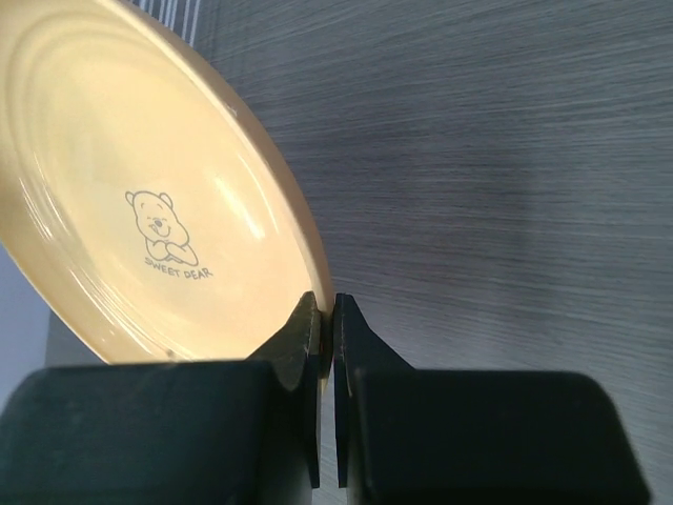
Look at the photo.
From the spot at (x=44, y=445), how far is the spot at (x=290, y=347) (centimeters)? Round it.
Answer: 6 centimeters
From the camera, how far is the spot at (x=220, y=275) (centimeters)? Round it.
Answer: 18 centimeters
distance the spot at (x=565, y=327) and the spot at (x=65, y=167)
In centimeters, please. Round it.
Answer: 26 centimeters
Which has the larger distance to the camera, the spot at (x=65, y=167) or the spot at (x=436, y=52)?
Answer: The spot at (x=436, y=52)
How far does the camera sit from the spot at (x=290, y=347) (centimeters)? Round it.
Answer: 9 centimeters
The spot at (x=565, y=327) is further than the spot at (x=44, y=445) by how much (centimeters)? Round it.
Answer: 19 centimeters
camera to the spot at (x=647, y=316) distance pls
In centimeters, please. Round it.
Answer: 20 centimeters
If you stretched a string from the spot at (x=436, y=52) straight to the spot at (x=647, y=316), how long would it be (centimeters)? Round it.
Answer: 20 centimeters
